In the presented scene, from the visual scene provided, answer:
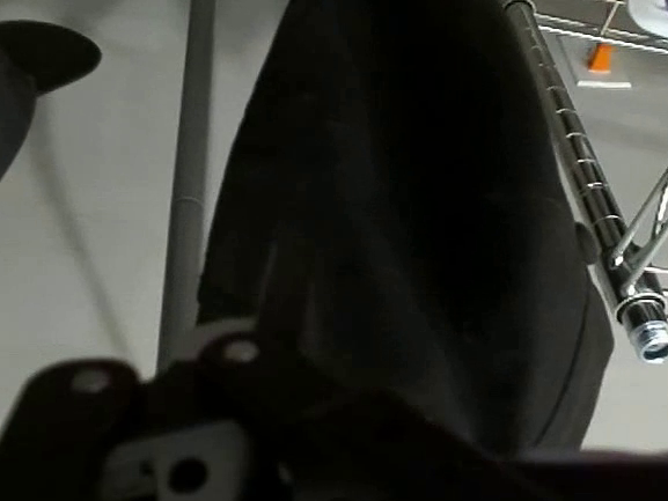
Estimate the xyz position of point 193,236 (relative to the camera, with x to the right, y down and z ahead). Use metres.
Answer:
(-0.112, -0.012, 0.696)

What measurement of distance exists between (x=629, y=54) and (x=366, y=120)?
1.06 metres

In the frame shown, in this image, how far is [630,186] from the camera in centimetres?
99.8

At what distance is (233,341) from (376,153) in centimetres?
13.5

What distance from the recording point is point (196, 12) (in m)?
0.91

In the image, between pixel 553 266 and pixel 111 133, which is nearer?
pixel 553 266

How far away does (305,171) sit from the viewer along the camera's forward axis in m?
0.24

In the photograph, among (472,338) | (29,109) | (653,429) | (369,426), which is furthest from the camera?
(653,429)

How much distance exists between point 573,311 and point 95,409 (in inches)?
6.34

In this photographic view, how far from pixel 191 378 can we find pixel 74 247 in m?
0.79

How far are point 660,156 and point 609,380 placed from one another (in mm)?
371

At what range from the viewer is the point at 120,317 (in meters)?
0.82

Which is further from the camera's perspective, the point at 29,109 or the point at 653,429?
the point at 653,429

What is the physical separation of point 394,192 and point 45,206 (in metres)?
0.74

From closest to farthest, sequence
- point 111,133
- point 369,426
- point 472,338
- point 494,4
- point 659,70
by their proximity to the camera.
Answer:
1. point 369,426
2. point 472,338
3. point 494,4
4. point 111,133
5. point 659,70

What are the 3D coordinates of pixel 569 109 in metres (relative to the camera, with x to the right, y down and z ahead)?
(0.153, -0.092, 0.540)

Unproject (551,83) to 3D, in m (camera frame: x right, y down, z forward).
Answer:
(0.147, -0.113, 0.558)

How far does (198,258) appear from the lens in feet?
2.26

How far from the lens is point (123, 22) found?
3.807 feet

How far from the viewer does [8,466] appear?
0.10m

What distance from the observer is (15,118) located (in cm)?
36.8

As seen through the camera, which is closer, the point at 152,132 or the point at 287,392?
the point at 287,392

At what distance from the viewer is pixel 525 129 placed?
0.808 ft
